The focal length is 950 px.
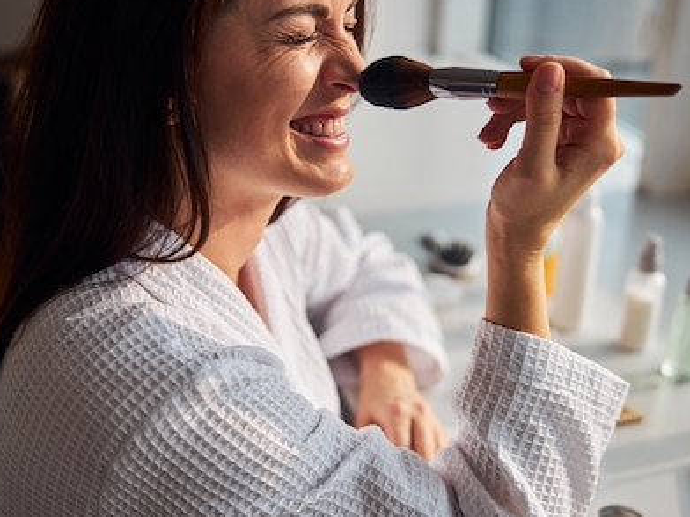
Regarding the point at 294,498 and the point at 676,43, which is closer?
the point at 294,498

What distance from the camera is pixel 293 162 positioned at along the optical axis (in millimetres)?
749

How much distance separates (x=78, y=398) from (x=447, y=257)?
2.22 ft

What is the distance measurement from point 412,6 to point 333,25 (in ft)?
4.52

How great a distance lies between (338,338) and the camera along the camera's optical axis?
104 centimetres

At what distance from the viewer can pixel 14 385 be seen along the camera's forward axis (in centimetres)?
68

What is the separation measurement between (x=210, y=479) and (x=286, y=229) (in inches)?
18.5

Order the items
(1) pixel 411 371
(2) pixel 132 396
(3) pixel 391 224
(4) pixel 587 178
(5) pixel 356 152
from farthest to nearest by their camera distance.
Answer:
1. (5) pixel 356 152
2. (3) pixel 391 224
3. (1) pixel 411 371
4. (4) pixel 587 178
5. (2) pixel 132 396

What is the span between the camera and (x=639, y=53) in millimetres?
1824

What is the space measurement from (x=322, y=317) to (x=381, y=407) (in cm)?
21

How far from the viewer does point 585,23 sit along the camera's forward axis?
2.02 metres

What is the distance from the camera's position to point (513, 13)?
218 centimetres

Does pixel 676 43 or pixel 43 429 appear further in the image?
pixel 676 43

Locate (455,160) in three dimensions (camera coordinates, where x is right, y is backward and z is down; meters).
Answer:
(0.19, -1.61, -0.16)

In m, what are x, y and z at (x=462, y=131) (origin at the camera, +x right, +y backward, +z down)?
(0.21, -1.75, -0.23)

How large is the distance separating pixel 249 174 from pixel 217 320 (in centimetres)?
12

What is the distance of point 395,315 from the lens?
1.01m

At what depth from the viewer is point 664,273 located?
1.25m

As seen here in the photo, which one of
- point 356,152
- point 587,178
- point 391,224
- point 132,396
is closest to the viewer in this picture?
point 132,396

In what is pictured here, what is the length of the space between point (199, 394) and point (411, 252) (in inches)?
27.9

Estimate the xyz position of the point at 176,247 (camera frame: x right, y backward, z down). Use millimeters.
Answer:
(-131, -740, -9)

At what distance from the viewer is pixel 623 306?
1.09 metres

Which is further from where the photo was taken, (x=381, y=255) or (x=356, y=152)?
(x=356, y=152)
